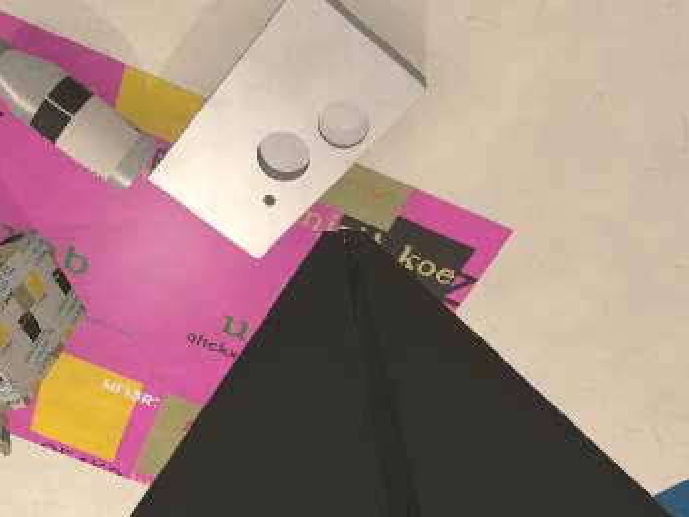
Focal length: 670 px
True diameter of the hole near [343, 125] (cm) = 3.4 centimetres
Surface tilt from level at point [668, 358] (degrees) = 0°
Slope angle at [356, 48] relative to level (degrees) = 0°
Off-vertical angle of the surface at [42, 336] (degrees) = 0°
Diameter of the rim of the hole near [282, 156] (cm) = 3.8 centimetres
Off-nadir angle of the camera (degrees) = 34°
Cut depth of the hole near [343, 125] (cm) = 0.6 centimetres
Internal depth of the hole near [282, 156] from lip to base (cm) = 1.5 centimetres
